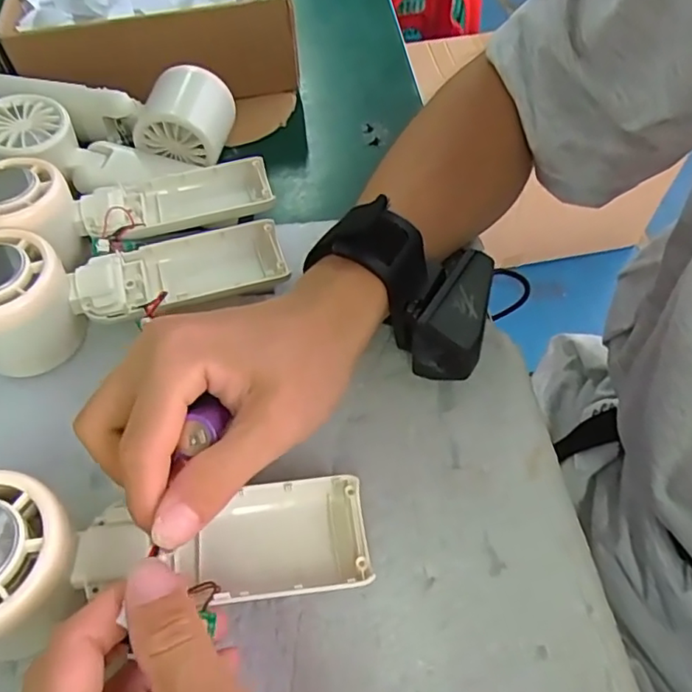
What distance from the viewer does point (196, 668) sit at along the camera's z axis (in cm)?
16.2

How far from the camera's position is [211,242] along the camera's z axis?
312 mm

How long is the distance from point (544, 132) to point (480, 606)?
0.782ft

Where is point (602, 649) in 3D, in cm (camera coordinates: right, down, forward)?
(9.6, 11.3, 22.9)

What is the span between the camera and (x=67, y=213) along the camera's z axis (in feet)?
0.99

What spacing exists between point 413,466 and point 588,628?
0.09 m

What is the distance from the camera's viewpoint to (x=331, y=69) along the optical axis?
1.502 feet

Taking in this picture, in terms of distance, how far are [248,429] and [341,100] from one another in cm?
32.3

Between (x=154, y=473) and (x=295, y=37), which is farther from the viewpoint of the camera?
(x=295, y=37)

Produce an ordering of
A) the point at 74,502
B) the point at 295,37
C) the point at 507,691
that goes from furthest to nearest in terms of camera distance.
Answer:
the point at 295,37
the point at 74,502
the point at 507,691

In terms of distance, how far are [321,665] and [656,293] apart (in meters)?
0.28

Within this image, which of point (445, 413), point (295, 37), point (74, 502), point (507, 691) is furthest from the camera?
point (295, 37)

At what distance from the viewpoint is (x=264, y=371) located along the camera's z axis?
0.21m

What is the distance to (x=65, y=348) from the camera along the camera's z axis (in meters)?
0.29

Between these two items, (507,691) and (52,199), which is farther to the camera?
(52,199)

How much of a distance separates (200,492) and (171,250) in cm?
15.6

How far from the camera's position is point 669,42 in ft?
0.84

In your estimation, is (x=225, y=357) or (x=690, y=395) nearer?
(x=225, y=357)

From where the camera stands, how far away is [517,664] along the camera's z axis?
226 mm

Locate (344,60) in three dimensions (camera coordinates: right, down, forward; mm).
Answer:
(-2, -240, 470)

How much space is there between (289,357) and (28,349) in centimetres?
14.0

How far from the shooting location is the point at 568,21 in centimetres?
28.6

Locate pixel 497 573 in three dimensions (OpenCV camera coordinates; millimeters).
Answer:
(61, 92, 243)
